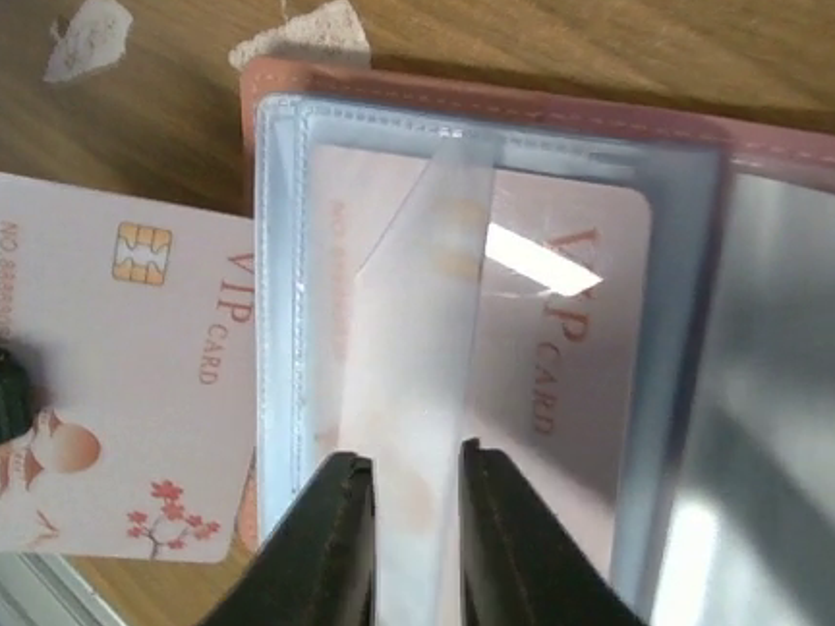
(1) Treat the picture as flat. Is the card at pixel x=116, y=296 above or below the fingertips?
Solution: Above.
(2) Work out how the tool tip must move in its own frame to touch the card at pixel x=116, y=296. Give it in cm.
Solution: 5.3 centimeters to the left; 0.3 centimeters up; 4.3 centimeters forward.
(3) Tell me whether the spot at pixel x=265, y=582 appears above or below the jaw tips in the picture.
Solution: Below.
